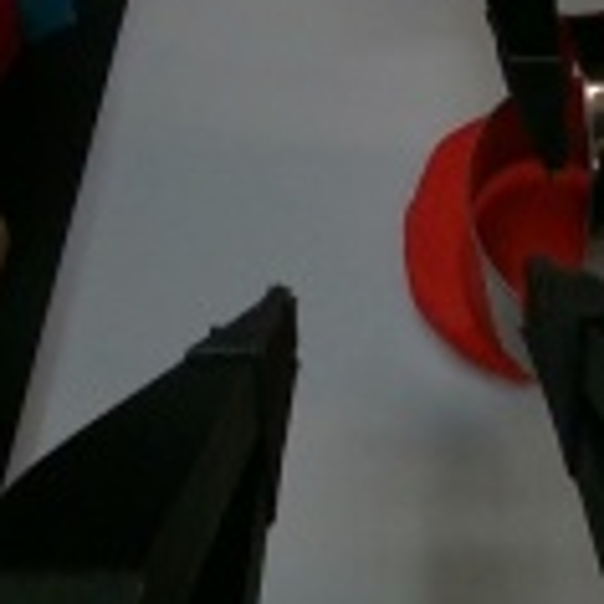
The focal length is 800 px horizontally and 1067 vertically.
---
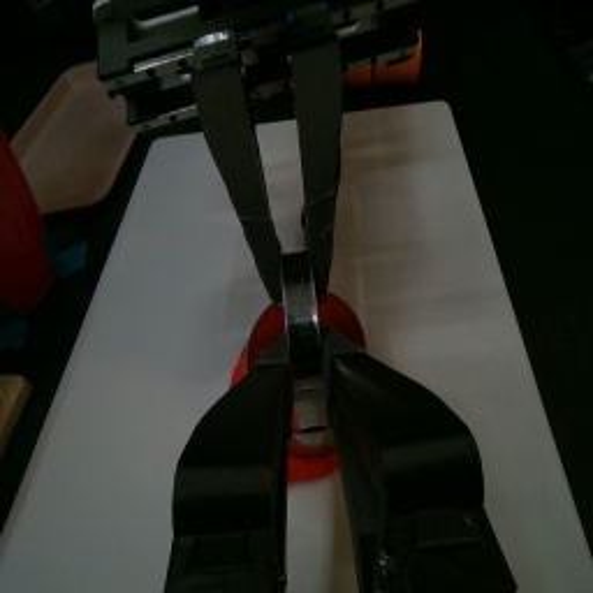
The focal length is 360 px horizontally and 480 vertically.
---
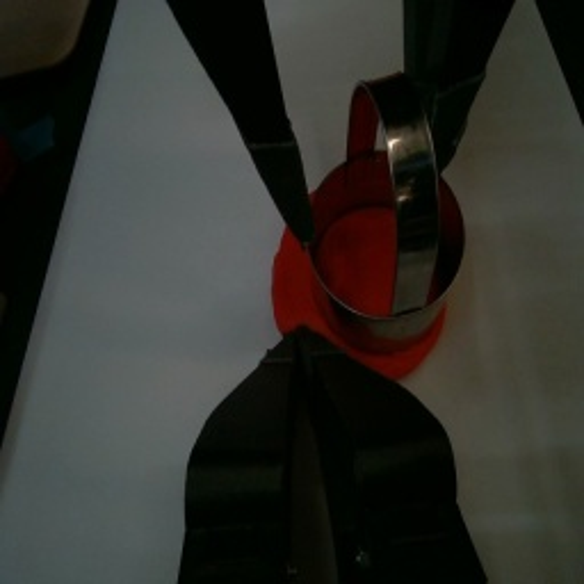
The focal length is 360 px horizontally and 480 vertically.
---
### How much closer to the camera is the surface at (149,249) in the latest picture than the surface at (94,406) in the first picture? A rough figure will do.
0.08 m.

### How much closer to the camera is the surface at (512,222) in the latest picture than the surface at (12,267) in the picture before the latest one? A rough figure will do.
0.08 m.

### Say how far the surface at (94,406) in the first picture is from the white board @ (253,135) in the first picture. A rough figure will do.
0.09 m.

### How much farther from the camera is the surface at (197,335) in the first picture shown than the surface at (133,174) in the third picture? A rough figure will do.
0.07 m.

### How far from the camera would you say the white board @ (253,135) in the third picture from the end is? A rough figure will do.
0.28 m.

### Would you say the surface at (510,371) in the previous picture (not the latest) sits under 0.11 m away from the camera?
No.

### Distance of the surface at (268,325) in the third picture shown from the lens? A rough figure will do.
0.15 m.

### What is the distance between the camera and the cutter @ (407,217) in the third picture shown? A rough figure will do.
0.09 m.

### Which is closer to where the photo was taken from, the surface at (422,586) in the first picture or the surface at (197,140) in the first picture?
The surface at (422,586) in the first picture.

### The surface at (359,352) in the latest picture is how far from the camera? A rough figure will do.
0.13 m.

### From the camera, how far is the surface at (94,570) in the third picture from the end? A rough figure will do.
0.08 m.

